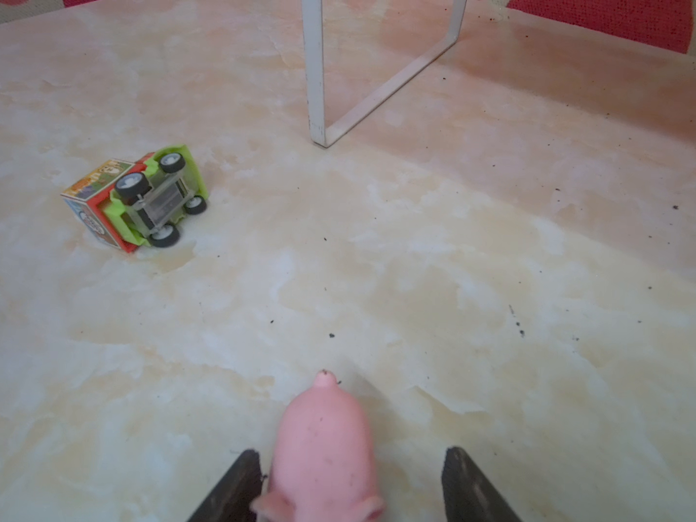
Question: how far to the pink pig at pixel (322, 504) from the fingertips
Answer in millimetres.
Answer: About 17mm

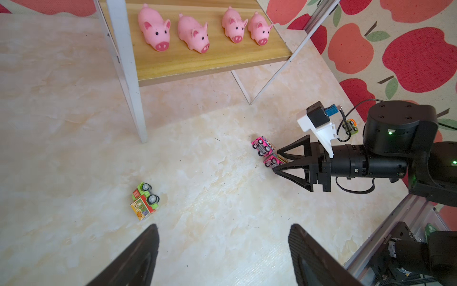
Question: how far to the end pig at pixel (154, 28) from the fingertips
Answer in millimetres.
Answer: About 214mm

